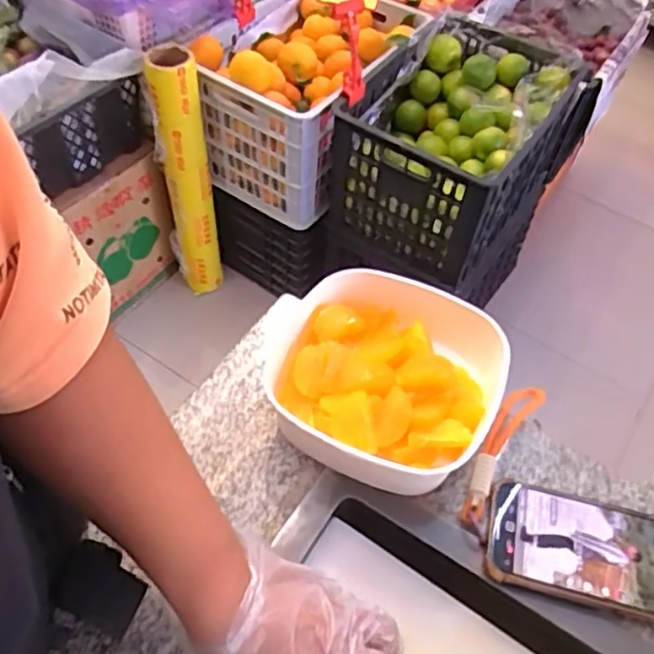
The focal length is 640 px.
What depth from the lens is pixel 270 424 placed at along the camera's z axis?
20.87 inches

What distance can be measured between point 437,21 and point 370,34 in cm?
18.8

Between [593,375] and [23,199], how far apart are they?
1508 mm

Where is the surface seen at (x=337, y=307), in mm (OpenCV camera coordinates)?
(9, -17, 544)

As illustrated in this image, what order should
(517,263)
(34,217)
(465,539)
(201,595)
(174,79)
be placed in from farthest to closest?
(517,263)
(174,79)
(465,539)
(201,595)
(34,217)

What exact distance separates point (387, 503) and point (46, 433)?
0.256 meters

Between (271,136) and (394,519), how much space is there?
103.7 centimetres

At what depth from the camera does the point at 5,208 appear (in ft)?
0.993

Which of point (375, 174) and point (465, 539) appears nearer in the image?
point (465, 539)

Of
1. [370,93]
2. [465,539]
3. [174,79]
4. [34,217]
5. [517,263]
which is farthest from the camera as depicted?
[517,263]

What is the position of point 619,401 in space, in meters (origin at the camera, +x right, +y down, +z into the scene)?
(0.690, 0.176, 1.525)

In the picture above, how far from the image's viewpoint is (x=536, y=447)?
0.515 m

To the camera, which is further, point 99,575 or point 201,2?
point 201,2

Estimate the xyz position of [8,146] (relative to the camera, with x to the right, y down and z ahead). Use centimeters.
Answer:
(-14.6, -8.3, 29.6)

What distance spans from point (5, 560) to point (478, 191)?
1.063m

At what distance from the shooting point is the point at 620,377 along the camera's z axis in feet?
5.101

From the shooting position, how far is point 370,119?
4.443 feet

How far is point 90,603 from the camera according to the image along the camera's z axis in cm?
36.4

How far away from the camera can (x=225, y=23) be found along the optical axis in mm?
1428

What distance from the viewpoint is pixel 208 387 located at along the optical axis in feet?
1.790

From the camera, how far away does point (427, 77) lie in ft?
4.791

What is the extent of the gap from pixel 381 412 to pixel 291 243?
1.153 m
